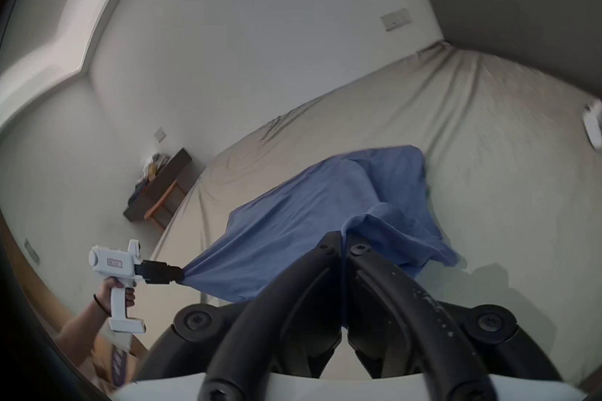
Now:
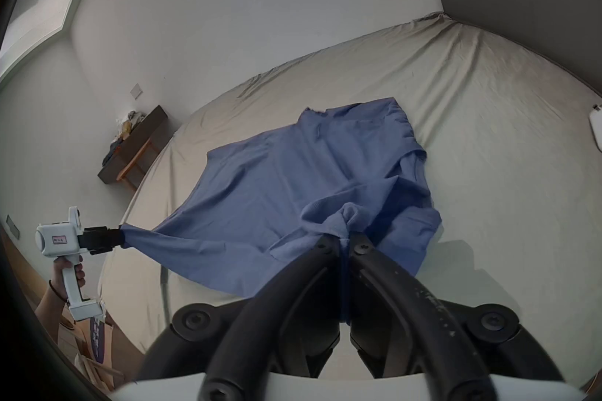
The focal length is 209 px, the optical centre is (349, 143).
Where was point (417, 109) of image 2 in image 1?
[424, 140]
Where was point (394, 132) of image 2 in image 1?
[402, 162]
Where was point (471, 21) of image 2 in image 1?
[469, 45]
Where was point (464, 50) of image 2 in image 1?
[464, 77]
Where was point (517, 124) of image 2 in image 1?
[515, 140]
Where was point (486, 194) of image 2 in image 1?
[488, 207]
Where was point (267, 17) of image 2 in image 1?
[282, 63]
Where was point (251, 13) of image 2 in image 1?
[266, 60]
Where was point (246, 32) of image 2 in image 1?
[263, 78]
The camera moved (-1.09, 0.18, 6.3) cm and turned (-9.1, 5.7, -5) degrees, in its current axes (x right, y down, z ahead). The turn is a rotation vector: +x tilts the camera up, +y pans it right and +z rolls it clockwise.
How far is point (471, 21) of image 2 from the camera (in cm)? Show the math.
In image 1: (469, 45)
Lens distortion: too large to triangulate
Depth: about 78.0 cm
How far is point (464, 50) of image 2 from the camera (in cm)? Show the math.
In image 1: (464, 77)
Lens distortion: too large to triangulate
Depth: about 60.2 cm
